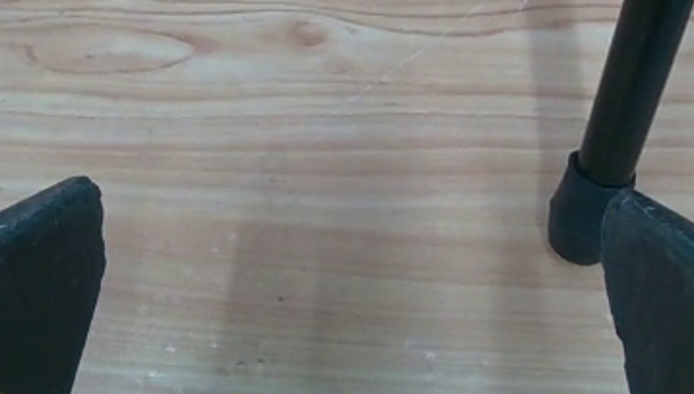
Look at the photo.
Under 520 mm from the camera, pixel <549, 30>?
Answer:
yes
How far does the camera sit from pixel <173, 328>? Report lengths in mm.
Answer:
202 mm
Roughly how far is pixel <629, 264> from pixel <216, 294> in the actual scene? Report lengths in mm.
Answer:
105 mm
I'm checking: pixel <392, 233> further than 500 mm from the camera?
Answer:
no
Depth-wise, pixel <629, 264> or pixel <216, 294>: which comes first?
Answer:
pixel <629, 264>
Is pixel <522, 348> less than 300 mm from the camera?
Answer:
yes
